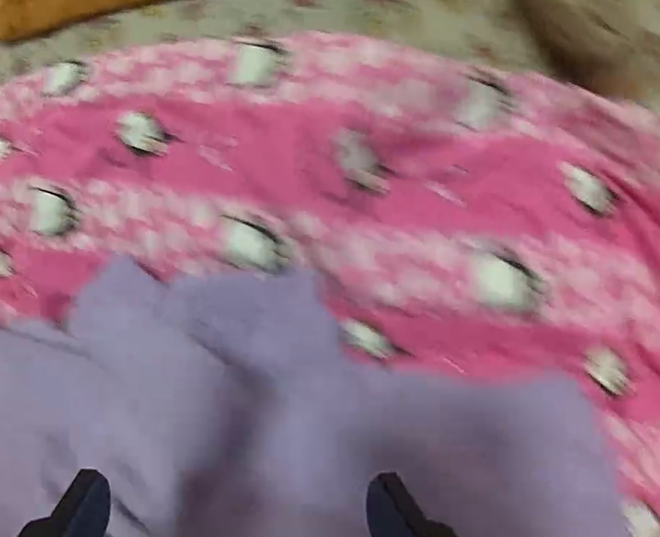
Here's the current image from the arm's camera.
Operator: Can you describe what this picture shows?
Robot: A blurry view of a crumpled light purple cloth item lying on a pink printed fabric, with two dark gripper tips at the bottom edge.
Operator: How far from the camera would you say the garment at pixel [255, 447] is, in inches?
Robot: 8.6 in
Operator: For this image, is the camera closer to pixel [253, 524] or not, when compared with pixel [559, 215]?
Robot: yes
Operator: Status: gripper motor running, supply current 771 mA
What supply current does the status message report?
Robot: The reported supply current is 771 mA.
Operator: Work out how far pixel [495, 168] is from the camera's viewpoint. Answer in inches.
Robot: 11.7 in
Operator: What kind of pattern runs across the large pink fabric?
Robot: Pink bands with white-and-black motifs
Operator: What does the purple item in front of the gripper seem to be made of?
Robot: Soft fabric
